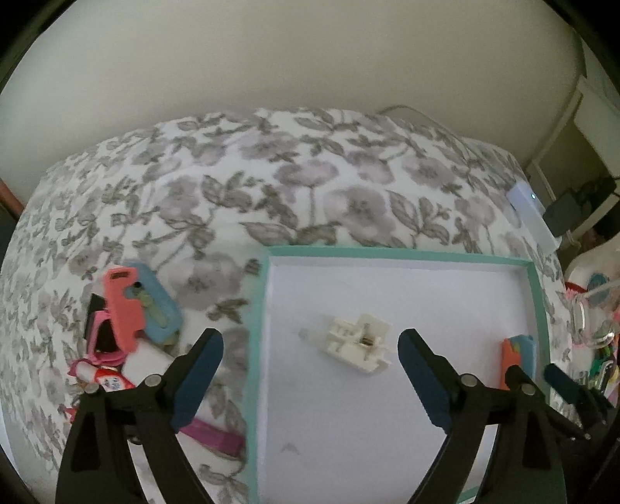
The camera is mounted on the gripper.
Relative to the camera, point (376, 211) is deeper than point (125, 351) by 9.0 cm.
Comparing point (489, 149) and the tray at (254, 349), the smaller distance from the camera belongs to the tray at (254, 349).
Point (219, 208) appears at a camera distance of 24.0 cm.
Point (336, 325) has a depth from the camera of 15.9 cm.
By my estimate, point (214, 289) is 20.4 cm from the camera.
The z-distance from the camera to point (370, 214) is 23.4 cm.
